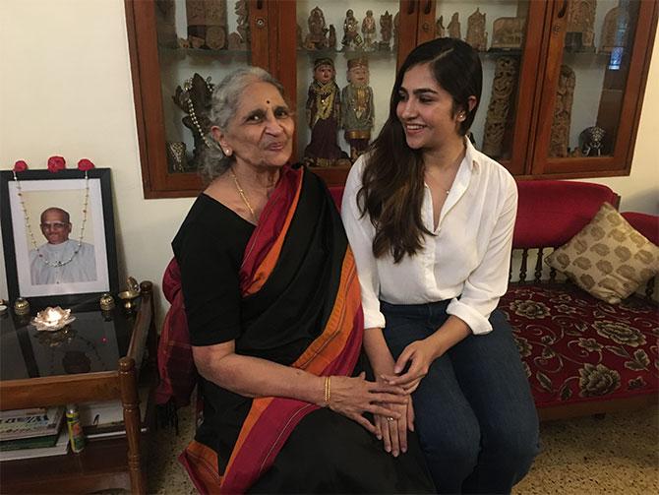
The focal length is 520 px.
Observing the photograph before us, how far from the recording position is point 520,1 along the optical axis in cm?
203

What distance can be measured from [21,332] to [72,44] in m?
0.93

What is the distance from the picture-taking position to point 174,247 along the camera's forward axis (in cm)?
125

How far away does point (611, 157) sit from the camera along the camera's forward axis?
2.29 metres

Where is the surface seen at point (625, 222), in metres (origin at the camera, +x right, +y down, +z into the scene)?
(1.16, -0.10, 2.04)

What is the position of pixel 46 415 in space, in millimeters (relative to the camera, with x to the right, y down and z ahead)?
(-870, 517, 1598)

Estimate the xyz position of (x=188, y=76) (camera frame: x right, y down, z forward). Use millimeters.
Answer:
(-505, -613, 1859)

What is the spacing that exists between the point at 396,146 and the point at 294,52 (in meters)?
0.64

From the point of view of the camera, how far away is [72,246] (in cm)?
181

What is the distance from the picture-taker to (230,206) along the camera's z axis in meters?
1.27

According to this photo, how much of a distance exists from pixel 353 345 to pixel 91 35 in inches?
51.5

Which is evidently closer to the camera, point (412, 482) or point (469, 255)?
point (412, 482)

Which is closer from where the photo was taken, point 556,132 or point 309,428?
point 309,428

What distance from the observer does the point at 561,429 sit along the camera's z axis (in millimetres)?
1899

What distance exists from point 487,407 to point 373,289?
0.42m

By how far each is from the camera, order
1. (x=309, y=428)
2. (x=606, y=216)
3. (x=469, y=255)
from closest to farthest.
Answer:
1. (x=309, y=428)
2. (x=469, y=255)
3. (x=606, y=216)

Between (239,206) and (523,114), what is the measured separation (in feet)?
4.44

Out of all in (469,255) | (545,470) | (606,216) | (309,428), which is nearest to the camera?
(309,428)

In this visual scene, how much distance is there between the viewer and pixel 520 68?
81.0 inches

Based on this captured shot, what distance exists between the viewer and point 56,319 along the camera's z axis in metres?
1.64

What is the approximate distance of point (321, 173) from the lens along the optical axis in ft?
6.52

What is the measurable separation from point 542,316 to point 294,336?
1002 mm
